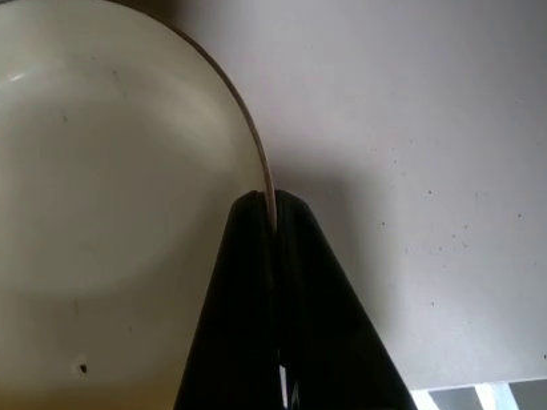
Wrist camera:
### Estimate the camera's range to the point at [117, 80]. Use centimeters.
14.9

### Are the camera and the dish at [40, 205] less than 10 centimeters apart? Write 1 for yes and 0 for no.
0

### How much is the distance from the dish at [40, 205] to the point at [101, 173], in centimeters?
2.7

